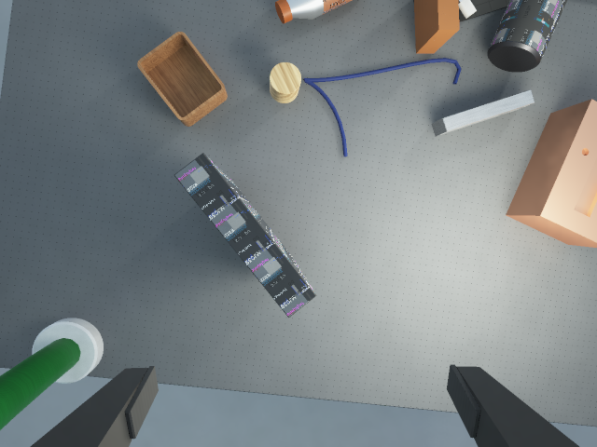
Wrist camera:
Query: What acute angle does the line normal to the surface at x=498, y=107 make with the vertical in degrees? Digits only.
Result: 1
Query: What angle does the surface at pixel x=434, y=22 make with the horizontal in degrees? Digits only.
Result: 89
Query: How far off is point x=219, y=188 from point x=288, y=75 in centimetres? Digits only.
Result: 26.8
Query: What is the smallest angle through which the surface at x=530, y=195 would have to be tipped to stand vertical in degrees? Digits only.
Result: 0
